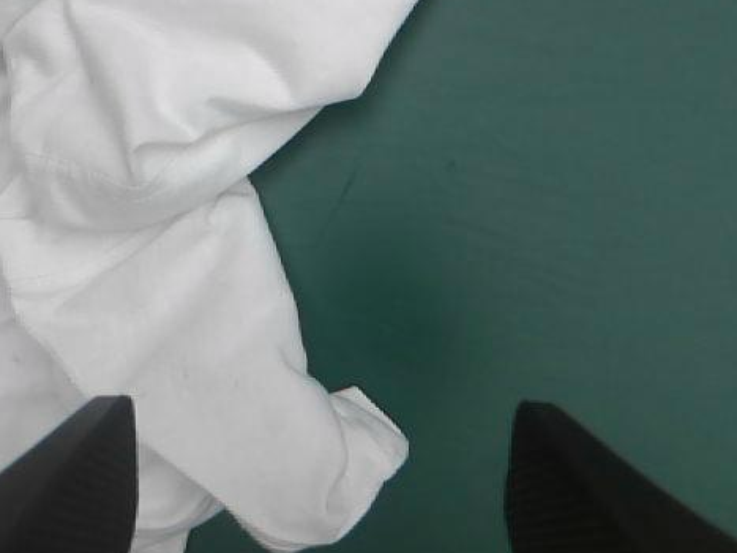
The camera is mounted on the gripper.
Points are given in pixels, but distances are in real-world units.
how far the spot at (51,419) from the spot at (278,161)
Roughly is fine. 0.12m.
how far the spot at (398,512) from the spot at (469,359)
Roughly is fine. 0.06m.
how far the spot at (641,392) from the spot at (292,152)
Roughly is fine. 0.15m.
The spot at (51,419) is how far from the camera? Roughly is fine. 0.28m.
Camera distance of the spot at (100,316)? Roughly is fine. 0.27m.
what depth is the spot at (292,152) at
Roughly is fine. 0.28m.
